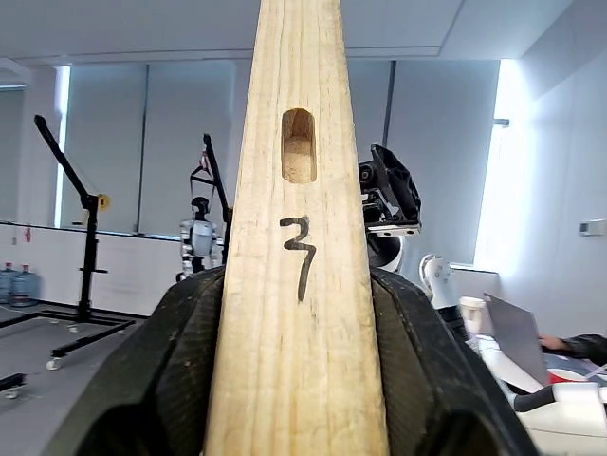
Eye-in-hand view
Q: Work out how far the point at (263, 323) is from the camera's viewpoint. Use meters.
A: 0.071 m
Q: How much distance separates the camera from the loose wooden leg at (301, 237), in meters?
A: 0.082 m
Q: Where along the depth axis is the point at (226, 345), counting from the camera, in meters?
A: 0.069 m
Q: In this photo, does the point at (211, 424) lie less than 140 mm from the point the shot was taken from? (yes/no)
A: Yes
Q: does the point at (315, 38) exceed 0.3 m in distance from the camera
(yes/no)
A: No
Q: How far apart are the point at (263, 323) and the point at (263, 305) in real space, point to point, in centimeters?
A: 0.5 cm
